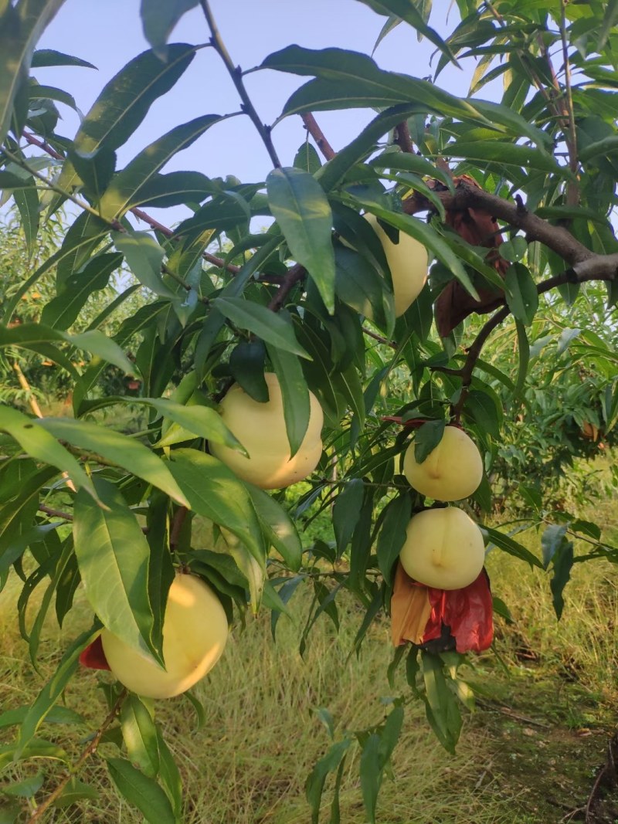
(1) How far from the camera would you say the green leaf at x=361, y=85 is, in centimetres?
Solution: 55.1 centimeters.
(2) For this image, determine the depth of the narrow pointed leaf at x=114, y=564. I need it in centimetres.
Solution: 51.2 centimeters.
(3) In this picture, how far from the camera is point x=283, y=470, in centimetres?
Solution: 62.9 centimeters.
